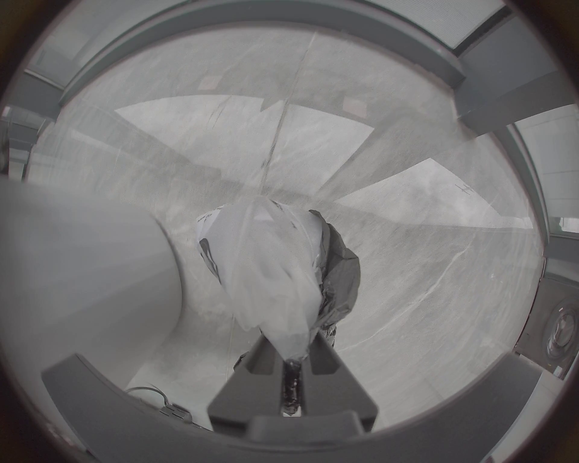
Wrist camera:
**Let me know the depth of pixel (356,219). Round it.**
16 cm

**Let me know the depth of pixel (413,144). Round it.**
15 cm

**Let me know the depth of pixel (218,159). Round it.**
15 cm

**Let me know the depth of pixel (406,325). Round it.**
17 cm

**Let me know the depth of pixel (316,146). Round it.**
15 cm

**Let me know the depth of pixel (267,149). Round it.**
15 cm

